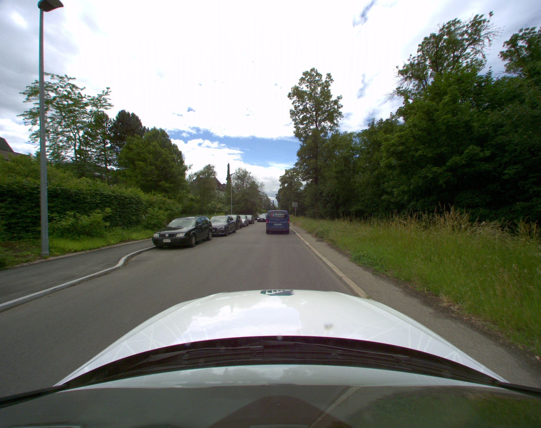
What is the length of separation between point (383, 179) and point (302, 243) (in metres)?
12.5

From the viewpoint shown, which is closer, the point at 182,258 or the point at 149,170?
the point at 182,258

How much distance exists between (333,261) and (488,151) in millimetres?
9579

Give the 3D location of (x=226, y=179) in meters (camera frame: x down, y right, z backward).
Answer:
(-10.85, -15.58, -66.20)

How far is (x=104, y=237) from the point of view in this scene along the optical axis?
907 cm

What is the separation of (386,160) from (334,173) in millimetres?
17600

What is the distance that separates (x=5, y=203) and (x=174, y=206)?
824 cm

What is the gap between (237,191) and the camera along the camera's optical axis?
54887 mm

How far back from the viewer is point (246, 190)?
49.1m

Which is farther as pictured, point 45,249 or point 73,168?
point 73,168

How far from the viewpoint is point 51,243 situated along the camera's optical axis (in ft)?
22.8

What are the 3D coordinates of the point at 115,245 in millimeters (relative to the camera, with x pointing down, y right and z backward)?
(1437, -7161, -9123)

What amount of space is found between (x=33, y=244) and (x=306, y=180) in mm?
24733

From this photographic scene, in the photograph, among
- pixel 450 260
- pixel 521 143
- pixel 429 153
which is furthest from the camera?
pixel 429 153

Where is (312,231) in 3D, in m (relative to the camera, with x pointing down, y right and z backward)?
(1.45, 2.97, -15.89)

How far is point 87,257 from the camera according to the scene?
6.78 metres

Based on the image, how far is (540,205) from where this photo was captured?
334 inches

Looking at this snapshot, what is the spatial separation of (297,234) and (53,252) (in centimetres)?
1215

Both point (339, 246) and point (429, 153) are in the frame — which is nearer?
point (339, 246)

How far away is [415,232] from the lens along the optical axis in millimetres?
6521

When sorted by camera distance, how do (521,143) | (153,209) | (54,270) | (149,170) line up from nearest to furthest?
(54,270) < (521,143) < (153,209) < (149,170)

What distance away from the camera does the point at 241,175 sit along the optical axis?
53.0m

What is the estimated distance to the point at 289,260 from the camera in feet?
21.7
